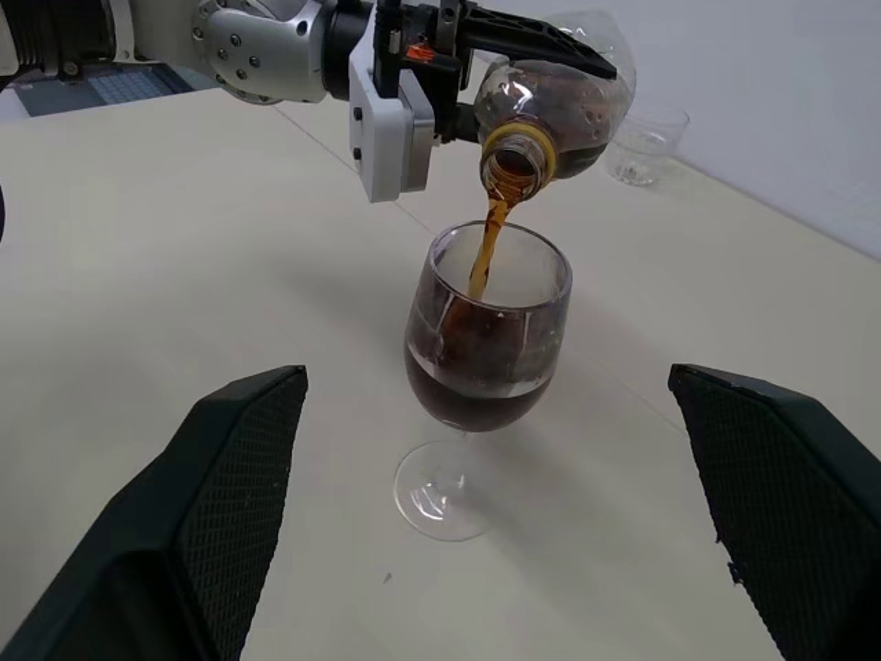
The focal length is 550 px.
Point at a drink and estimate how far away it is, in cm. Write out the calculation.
Location: (482, 409)
Endpoints: (411, 382), (529, 409)
Span in the image = √((529 − 411)² + (409 − 382)²) = 121 px
True span ≈ 5.4 cm
Depth = focal length × true span ÷ span in the image = 550 × 5.4 ÷ 121 = 24.5 cm
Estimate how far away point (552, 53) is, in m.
0.232
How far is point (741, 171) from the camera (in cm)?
64.8
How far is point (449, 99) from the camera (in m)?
0.255
